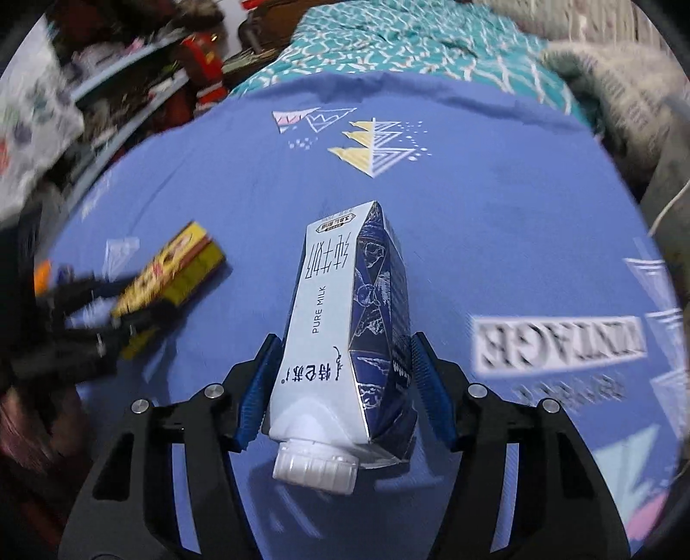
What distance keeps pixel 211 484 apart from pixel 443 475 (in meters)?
0.12

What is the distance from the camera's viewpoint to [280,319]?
17.4 cm

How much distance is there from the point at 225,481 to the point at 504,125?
15.94 inches

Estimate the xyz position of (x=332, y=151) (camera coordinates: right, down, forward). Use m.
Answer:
(-0.014, -0.142, 0.277)

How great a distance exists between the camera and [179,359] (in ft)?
0.56

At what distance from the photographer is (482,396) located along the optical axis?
69 millimetres

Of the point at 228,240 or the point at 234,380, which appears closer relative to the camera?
the point at 234,380

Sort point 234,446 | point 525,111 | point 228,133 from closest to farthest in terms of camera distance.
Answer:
point 234,446
point 525,111
point 228,133

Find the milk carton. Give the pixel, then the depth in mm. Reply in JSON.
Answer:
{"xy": [345, 336], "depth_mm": 93}

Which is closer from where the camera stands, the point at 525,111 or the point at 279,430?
the point at 279,430

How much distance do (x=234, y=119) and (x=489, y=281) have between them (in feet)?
1.60

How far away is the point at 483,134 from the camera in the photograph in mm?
253

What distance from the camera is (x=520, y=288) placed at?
152mm

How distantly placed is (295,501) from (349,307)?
0.12 m

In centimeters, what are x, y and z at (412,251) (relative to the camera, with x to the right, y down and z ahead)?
(4.8, -1.8, 18.4)

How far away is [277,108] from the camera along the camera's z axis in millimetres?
382

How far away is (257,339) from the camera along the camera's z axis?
0.17 metres

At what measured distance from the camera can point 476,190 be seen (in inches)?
8.07
